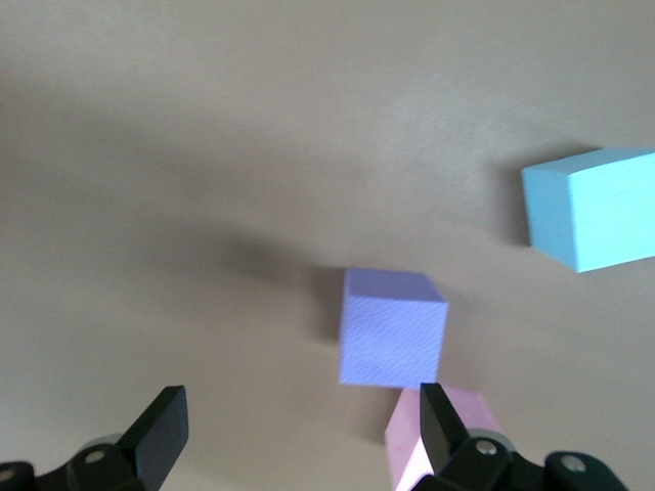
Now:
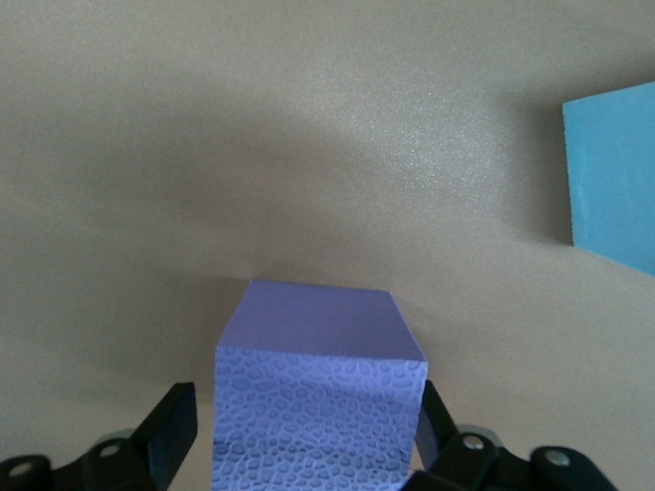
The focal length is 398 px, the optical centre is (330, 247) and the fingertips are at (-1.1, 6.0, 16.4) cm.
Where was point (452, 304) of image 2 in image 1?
[463, 280]
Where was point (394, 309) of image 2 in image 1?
[430, 282]
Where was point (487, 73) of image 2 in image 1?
[478, 153]
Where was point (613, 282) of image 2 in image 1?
[557, 269]
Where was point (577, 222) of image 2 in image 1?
[533, 233]
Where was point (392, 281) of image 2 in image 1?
[427, 267]
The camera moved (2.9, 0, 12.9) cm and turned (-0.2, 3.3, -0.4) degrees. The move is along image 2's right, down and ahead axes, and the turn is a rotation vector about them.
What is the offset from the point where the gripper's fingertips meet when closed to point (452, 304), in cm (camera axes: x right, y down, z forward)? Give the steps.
In image 1: (463, 280)
Lens distortion: small
Without the rotation = (463, 280) rotated by (0.2, -3.3, 0.4) degrees = (438, 279)
Disparity in y = 279 - 304 = -25 px
Pixels from centre = 279 - 247 = 32 px
Depth = (focal length * move down - pixels from centre * move ahead) / disparity = (398 * 0 - 32 * 12.9) / (-25) = (0 - 412.8) / (-25) = -412.8 / (-25) = 16.5 cm
Right of the camera = (x - centre x) * depth / focal length = (452 - 330) * 16.5 / 398 = 5.1 cm
Down from the camera = (y - centre y) * depth / focal length = (304 - 247) * 16.5 / 398 = 2.4 cm
From the fingertips = (right, down, depth) - fingertips = (5.1, 2.4, 16.5) - (-1.1, 6.0, 16.4) = (6.2, -3.6, 0.1) cm
Between the fingers? no
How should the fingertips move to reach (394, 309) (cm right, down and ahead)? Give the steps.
In image 1: (430, 282)
Lens distortion: small
Without the rotation = (430, 282) rotated by (0.2, -3.3, 0.4) degrees = (406, 281)
Disparity in y = 281 - 309 = -28 px
Pixels from centre = 281 - 247 = 34 px
Depth = (focal length * move down - pixels from centre * move ahead) / disparity = (398 * 0 - 34 * 12.9) / (-28) = (0 - 438.6) / (-28) = -438.6 / (-28) = 15.7 cm
Right of the camera = (x - centre x) * depth / focal length = (394 - 330) * 15.7 / 398 = 2.5 cm
Down from the camera = (y - centre y) * depth / focal length = (309 - 247) * 15.7 / 398 = 2.4 cm
From the fingertips = (right, down, depth) - fingertips = (2.5, 2.4, 15.7) - (-1.1, 6.0, 16.4) = (3.6, -3.6, -0.7) cm
Between the fingers? no
